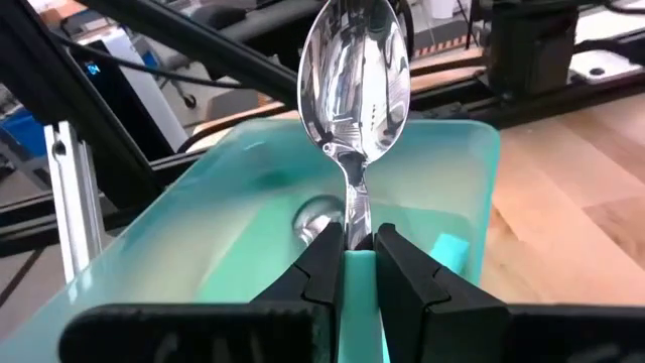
the spot at pixel (122, 333) vs the turquoise-handled spoon at (357, 70), which is further away
Answer: The turquoise-handled spoon at (357, 70).
Answer this for the image: the spot at pixel (564, 256) closer to the camera than the spot at pixel (167, 184)? Yes or no?
Answer: Yes.
How far into the scene is the spot at pixel (200, 27), counting from the camera?
Answer: 21.7 cm.
What's the camera's distance to the spot at pixel (387, 298)?
Answer: 8.4 cm.
Would you say the spot at pixel (476, 191) lies more than 10 cm from where the camera is? Yes or no?
Answer: Yes.
